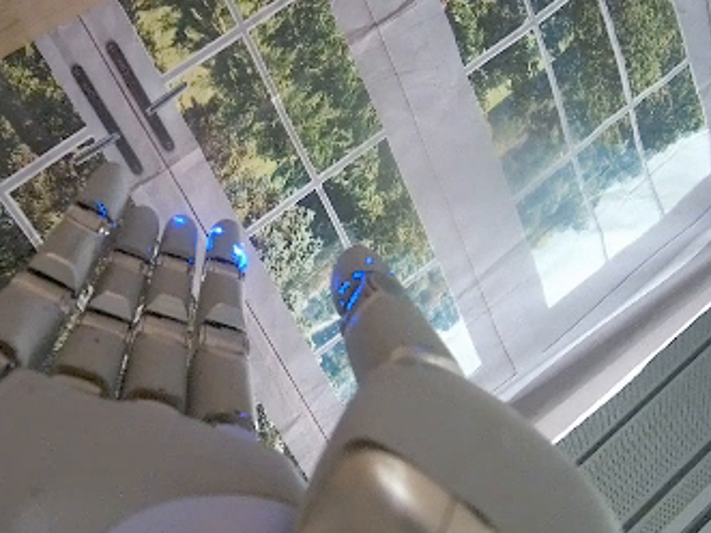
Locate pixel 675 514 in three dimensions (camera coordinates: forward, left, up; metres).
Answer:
(1.748, -0.956, -0.718)

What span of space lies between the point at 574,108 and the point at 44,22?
77.5cm

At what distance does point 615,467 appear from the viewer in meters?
1.79

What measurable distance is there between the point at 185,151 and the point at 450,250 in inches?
16.80

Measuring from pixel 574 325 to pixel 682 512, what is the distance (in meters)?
1.18

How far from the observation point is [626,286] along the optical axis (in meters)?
1.00

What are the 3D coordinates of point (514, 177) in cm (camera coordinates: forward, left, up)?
(83.3, -23.2, 12.5)

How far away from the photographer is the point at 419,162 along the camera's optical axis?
2.424ft

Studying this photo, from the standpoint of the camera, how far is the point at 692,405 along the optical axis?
1.91 metres

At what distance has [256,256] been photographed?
2.085 feet

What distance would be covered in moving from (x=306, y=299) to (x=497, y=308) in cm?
34.2

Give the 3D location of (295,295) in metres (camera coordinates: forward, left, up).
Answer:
(0.675, 0.087, -0.038)

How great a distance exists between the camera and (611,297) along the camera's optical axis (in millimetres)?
990

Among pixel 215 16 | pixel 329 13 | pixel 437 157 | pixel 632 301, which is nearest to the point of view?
pixel 215 16

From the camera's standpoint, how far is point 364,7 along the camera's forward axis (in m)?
0.66

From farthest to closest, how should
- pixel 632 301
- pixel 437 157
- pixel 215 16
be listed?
pixel 632 301 → pixel 437 157 → pixel 215 16

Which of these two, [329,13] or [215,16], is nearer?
[215,16]

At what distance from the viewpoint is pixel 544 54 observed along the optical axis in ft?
2.70

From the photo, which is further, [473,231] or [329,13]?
[473,231]

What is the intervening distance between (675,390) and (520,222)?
1407 millimetres

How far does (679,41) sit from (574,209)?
31.2 cm

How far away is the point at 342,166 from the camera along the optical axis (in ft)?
2.23

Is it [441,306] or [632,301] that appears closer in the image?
[441,306]
